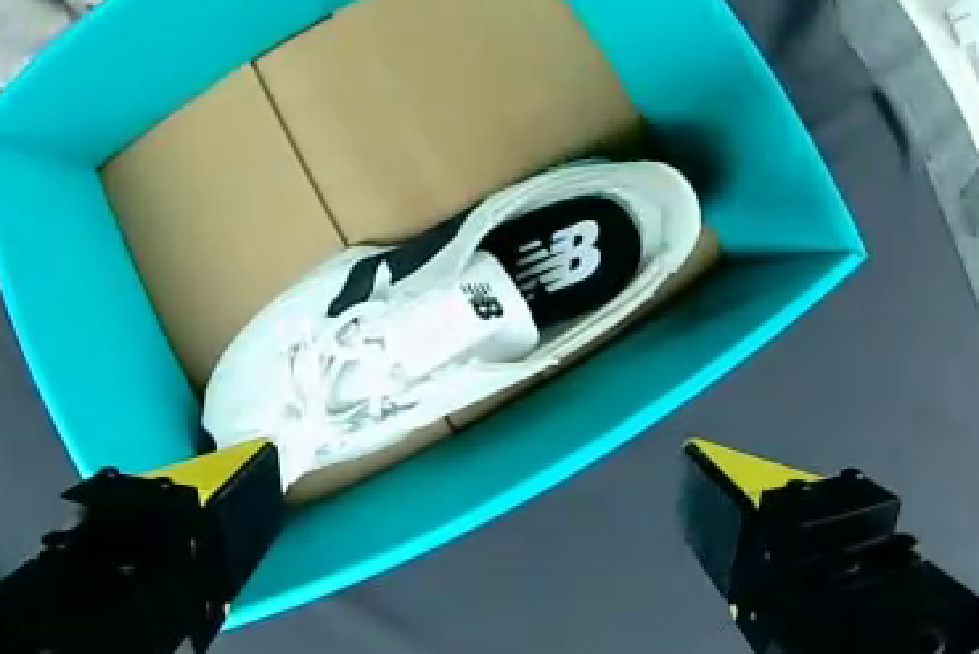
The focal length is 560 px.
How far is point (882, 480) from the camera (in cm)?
34.9
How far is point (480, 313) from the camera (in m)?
0.254
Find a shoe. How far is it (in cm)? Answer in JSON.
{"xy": [392, 337], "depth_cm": 25.4}
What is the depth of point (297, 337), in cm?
27.1
